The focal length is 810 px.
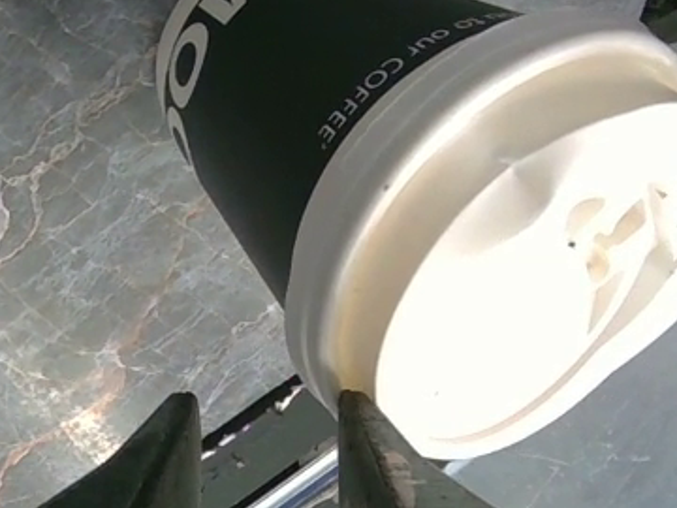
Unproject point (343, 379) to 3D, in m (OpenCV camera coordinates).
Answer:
(0.001, 0.021, 0.135)

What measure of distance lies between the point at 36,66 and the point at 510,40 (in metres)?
0.121

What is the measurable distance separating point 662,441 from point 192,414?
47.5cm

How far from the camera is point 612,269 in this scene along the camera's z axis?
151 mm

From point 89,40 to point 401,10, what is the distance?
88 millimetres

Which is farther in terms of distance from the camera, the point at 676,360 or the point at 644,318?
the point at 676,360

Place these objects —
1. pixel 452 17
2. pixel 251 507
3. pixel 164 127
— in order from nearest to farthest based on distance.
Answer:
1. pixel 452 17
2. pixel 164 127
3. pixel 251 507

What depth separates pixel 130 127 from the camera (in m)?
0.218

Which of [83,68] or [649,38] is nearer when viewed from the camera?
[649,38]

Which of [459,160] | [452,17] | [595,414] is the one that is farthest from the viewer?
[595,414]

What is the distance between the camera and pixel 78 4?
0.194 m

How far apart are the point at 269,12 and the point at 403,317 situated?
0.258ft

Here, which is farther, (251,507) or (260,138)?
(251,507)

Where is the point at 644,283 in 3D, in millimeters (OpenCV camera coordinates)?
(57, 6, 157)

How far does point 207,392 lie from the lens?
0.945 feet

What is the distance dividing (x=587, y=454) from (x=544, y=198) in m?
0.394

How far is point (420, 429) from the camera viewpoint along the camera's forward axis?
0.145m

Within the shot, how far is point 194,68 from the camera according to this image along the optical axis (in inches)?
7.23

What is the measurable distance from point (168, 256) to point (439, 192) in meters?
0.144

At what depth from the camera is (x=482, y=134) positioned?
0.400ft

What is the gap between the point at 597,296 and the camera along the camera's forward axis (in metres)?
0.154

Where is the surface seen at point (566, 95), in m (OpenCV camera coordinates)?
(0.034, -0.023, 0.126)

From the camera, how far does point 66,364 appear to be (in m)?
0.247
